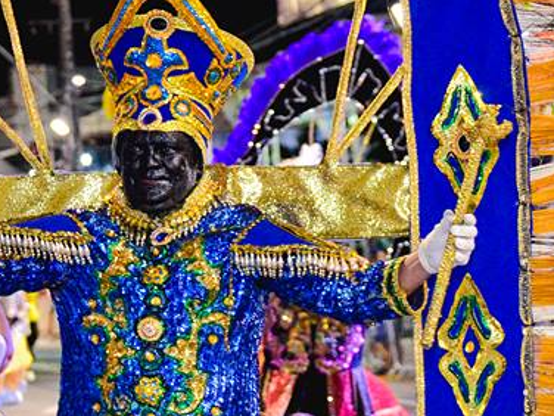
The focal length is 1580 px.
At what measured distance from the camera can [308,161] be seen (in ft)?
29.7

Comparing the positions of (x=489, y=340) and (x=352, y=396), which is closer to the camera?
(x=489, y=340)

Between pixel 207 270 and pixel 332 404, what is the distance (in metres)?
4.68

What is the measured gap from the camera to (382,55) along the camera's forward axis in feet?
26.9

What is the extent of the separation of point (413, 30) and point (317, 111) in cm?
518

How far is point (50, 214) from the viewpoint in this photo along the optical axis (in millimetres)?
4517

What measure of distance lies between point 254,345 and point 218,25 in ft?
2.97

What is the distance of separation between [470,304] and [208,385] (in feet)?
2.56

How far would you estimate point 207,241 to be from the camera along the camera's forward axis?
4.33m

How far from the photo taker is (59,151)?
40302 millimetres

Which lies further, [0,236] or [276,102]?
[276,102]

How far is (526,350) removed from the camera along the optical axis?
4.47m

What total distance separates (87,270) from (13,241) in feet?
0.73

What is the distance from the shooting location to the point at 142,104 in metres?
4.29

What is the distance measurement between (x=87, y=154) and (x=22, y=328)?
994 inches

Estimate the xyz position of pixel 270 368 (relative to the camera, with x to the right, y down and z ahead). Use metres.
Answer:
(-0.04, 0.94, 9.31)

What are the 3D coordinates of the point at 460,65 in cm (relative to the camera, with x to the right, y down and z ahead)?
(52, -40, 452)

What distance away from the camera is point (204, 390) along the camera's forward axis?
4245mm

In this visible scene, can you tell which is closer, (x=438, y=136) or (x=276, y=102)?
(x=438, y=136)

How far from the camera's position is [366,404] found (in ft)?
29.1

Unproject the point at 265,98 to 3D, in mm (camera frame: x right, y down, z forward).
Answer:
(-64, -629, 9087)
